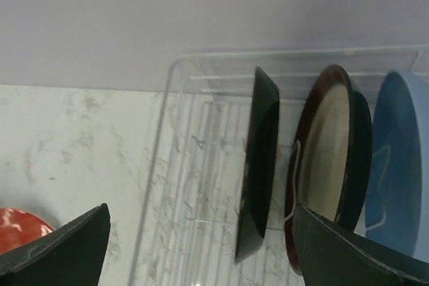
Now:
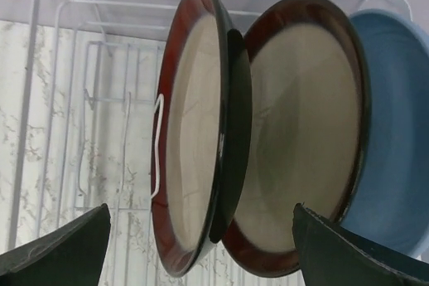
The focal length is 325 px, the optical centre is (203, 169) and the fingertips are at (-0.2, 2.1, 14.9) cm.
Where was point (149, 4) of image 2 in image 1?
[242, 75]
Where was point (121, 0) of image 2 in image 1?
[223, 75]
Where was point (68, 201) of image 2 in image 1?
[181, 214]
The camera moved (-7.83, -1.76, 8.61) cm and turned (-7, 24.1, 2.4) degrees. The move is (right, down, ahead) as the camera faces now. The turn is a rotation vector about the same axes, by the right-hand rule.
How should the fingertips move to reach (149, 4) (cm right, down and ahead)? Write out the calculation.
Same point in image 1: (242, 75)
Lens distortion: small
Without the rotation = (242, 75) rotated by (7, -24.1, -2.4) degrees = (95, 26)
Disparity in x = 95 - 149 = -54 px
Pixels from centre = 95 - 203 = -108 px
Depth = (focal length × move right - pixels from centre × move ahead) / disparity = (325 × (-7.83) - (-108) × 8.61) / (-54) = (-2544.75 - (-929.88)) / (-54) = -1614.87 / (-54) = 29.9 cm
Right of the camera = (x - centre x) × depth / focal length = (149 - 203) × 29.9 / 325 = -5.0 cm
Down from the camera = (y - centre y) × depth / focal length = (4 - 169) × 29.9 / 325 = -15.2 cm
Offset = (right, down, depth) - fingertips = (-5.0, -15.2, 29.9) - (-0.2, 2.1, 14.9) = (-4.8, -17.3, 15.0) cm
Between the fingers? no
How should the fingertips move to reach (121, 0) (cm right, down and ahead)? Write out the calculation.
Same point in image 1: (223, 75)
Lens distortion: small
Without the rotation = (223, 75) rotated by (7, -24.1, -2.4) degrees = (73, 23)
Disparity in x = 73 - 121 = -48 px
Pixels from centre = 73 - 203 = -130 px
Depth = (focal length × move right - pixels from centre × move ahead) / disparity = (325 × (-7.83) - (-130) × 8.61) / (-48) = (-2544.75 - (-1119.3)) / (-48) = -1425.45 / (-48) = 29.7 cm
Right of the camera ≈ -7.6 cm
Down from the camera ≈ -15.6 cm
Offset = (right, down, depth) - fingertips = (-7.6, -15.6, 29.7) - (-0.2, 2.1, 14.9) = (-7.4, -17.7, 14.8) cm
Between the fingers? no
